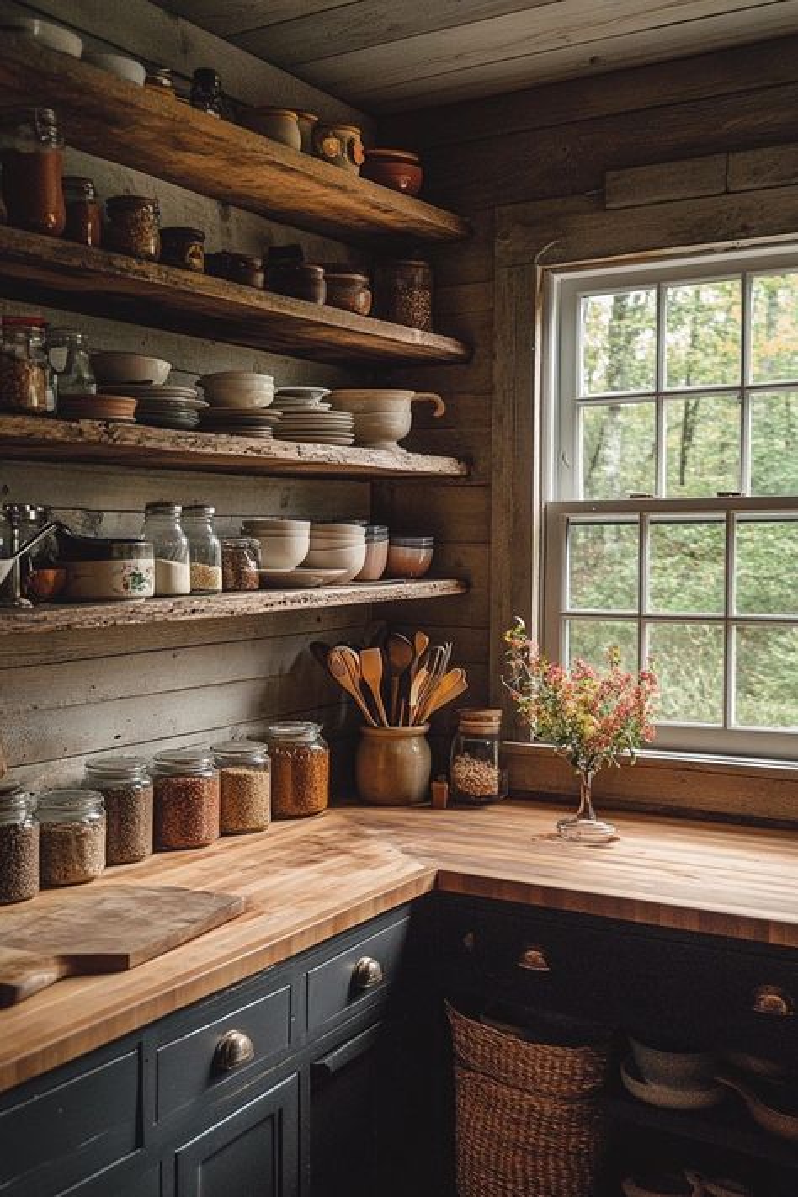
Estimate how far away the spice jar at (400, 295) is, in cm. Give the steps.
Edge pixels: (407, 258), (408, 328)
Real size ≈ 18.8 cm
Size in the image = √((408 − 407)² + (328 − 258)²) = 70 px
Focal length ≈ 1280 px
Distance from the camera = focal length × real size ÷ size in the image = 1280 × 18.8 ÷ 70 = 343.8 cm
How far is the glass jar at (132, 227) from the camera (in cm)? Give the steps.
Edge pixels: (135, 194), (135, 259)
Real size ≈ 12.7 cm
Size in the image = 259 − 194 = 65 px
Distance from the camera = focal length × real size ÷ size in the image = 1280 × 12.7 ÷ 65 = 250.1 cm
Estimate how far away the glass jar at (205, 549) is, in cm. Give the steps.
Edge pixels: (197, 504), (209, 594)
Real size ≈ 19.4 cm
Size in the image = √((209 − 197)² + (594 − 504)²) = 91 px
Distance from the camera = focal length × real size ÷ size in the image = 1280 × 19.4 ÷ 91 = 272.9 cm
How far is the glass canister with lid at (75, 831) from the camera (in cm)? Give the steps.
Edge pixels: (70, 786), (70, 886)
Real size ≈ 19.4 cm
Size in the image = 886 − 786 = 100 px
Distance from the camera = focal length × real size ÷ size in the image = 1280 × 19.4 ÷ 100 = 248.3 cm
